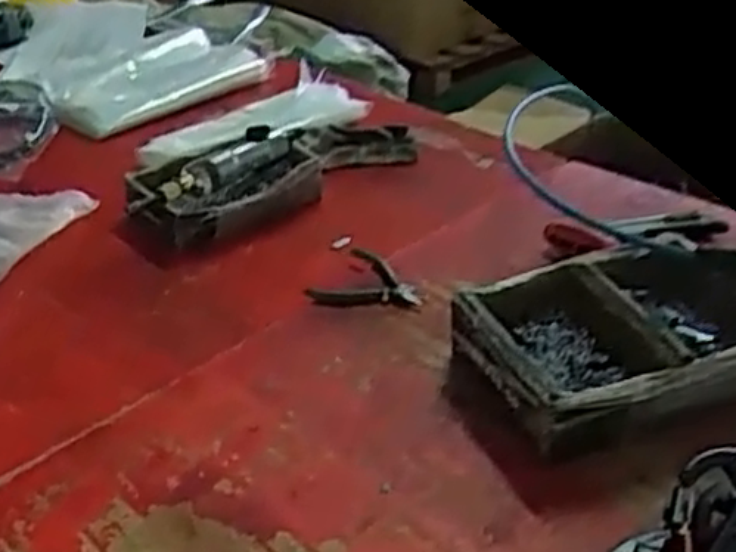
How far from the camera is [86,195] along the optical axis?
1227mm

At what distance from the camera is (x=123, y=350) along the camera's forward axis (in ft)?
3.125

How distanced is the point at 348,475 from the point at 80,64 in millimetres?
1031

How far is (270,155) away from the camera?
122.6cm

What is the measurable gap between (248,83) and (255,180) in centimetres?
35.4

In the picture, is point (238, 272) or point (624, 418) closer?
point (624, 418)

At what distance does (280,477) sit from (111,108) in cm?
80.0

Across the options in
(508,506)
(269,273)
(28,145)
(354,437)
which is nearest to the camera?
(508,506)

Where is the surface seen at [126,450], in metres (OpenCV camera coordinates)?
(-0.201, 0.146, 0.867)

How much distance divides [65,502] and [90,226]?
453mm

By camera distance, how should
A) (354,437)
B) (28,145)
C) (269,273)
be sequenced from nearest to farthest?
1. (354,437)
2. (269,273)
3. (28,145)

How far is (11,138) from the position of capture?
1.400 metres

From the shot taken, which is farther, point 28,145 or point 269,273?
point 28,145

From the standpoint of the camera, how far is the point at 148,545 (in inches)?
30.23

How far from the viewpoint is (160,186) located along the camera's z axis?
1.168 m

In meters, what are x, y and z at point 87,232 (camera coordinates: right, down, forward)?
(-0.325, -0.050, 1.208)

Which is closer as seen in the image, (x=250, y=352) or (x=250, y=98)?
(x=250, y=352)

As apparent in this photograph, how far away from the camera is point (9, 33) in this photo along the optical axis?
1.635 meters

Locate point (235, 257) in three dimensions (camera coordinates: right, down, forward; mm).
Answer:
(-142, -20, 1116)

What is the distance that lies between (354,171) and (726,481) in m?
0.662

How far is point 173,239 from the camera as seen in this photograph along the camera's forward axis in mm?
1135

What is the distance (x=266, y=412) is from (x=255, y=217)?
1.099 ft

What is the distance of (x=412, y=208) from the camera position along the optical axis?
117.8 centimetres
